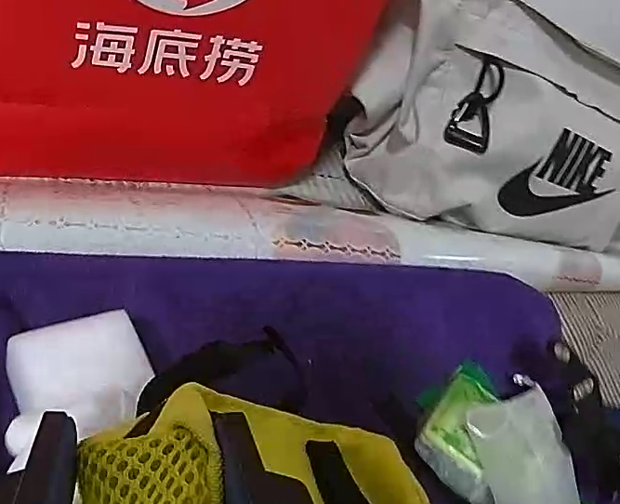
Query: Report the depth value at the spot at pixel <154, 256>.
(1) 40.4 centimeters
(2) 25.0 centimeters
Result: (2)
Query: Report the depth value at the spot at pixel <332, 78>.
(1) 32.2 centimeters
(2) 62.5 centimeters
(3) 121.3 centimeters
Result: (1)
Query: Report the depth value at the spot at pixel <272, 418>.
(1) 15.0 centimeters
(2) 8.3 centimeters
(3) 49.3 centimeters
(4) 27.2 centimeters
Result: (1)
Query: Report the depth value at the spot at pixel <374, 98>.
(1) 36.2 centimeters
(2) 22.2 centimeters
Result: (1)
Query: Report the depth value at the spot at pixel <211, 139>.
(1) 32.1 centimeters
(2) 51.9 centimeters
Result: (1)
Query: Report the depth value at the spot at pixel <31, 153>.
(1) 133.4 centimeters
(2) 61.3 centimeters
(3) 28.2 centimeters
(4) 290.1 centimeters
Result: (3)
